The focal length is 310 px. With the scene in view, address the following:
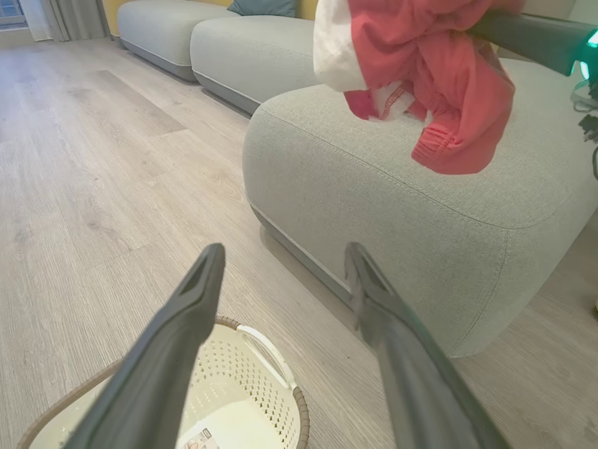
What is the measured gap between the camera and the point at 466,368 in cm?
56.4

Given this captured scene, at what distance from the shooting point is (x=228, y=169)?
3.432 feet

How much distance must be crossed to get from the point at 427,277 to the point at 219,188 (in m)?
0.721

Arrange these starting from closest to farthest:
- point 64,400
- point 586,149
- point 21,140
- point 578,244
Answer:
point 64,400
point 586,149
point 578,244
point 21,140

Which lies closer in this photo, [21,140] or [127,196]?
[127,196]

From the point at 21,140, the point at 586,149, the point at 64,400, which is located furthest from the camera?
the point at 21,140

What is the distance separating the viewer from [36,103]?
55.95 inches

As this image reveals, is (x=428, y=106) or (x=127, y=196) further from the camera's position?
(x=127, y=196)

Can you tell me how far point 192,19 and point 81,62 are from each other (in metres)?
1.103

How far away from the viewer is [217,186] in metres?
0.963

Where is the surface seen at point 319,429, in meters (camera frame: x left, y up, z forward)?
(-0.031, -0.317, 0.474)

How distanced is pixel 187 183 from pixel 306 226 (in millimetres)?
571

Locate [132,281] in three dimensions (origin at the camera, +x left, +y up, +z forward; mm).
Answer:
(365, -125, 662)

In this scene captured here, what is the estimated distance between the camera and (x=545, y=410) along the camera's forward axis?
51.2cm

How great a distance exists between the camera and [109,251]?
72.3cm

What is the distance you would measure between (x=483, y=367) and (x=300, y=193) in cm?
46.7

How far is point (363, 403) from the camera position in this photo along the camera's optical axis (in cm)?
50.7

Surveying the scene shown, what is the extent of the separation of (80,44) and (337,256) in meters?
3.212

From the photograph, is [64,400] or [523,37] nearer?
[523,37]

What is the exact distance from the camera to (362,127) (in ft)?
1.549

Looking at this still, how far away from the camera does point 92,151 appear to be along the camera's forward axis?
3.573 feet

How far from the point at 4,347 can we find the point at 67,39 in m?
3.326

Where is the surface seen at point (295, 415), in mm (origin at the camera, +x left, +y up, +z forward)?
(4, -227, 366)
